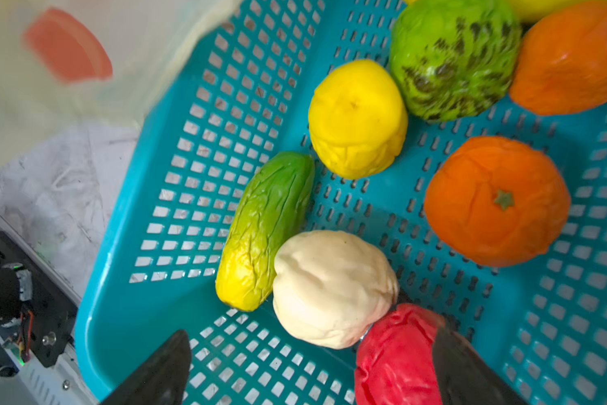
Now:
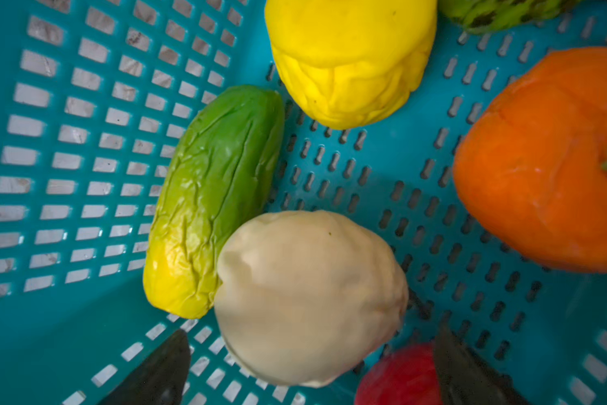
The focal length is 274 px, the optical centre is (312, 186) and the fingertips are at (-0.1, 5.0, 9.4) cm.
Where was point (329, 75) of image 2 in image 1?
[344, 150]
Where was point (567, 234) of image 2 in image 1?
[479, 239]
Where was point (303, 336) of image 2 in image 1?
[330, 305]
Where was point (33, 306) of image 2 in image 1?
[153, 292]
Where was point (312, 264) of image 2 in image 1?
[335, 258]
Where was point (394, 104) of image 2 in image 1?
[385, 164]
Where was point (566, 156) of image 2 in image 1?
[474, 195]
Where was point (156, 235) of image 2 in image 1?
[230, 247]
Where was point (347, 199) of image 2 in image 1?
[357, 226]
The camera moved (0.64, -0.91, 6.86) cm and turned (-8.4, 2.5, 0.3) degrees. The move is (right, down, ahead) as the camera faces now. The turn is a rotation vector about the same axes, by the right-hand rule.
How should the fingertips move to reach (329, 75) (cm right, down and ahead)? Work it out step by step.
Same point in image 1: (344, 150)
Lens distortion: small
Without the rotation = (344, 150) rotated by (8.4, -2.5, -0.3) degrees = (332, 108)
Shift in y = 108 - 75 = 33 px
Pixels from centre = 108 - 186 = -78 px
Depth = (focal length · move down - pixels from centre · move ahead) / shift = (274 · (-0.91) - (-78) · 6.86) / 33 = (-249.34 - (-535.08)) / 33 = 285.74 / 33 = 8.7 cm
Right of the camera ≈ 0.6 cm
Down from the camera ≈ -3.3 cm
From the fingertips = (right, down, depth) - fingertips = (0.6, -3.3, 8.7) - (-0.1, 5.0, 9.4) = (0.7, -8.3, -0.7) cm
Between the fingers? no
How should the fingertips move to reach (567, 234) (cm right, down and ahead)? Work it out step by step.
Same point in image 1: (479, 239)
Lens distortion: small
Without the rotation = (479, 239) rotated by (8.4, -2.5, -0.3) degrees = (461, 197)
Shift in x = 461 - 567 = -106 px
Pixels from centre = 461 - 312 = 149 px
Depth = (focal length · move right - pixels from centre · move ahead) / shift = (274 · 0.64 - 149 · 6.86) / (-106) = (175.36 - 1022.14) / (-106) = -846.78 / (-106) = 8.0 cm
Right of the camera = (x - centre x) · depth / focal length = (567 - 312) · 8.0 / 274 = 7.4 cm
Down from the camera = (y - centre y) · depth / focal length = (234 - 186) · 8.0 / 274 = 1.4 cm
From the fingertips = (right, down, depth) - fingertips = (7.4, 1.4, 8.0) - (-0.1, 5.0, 9.4) = (7.5, -3.6, -1.4) cm
Between the fingers? no
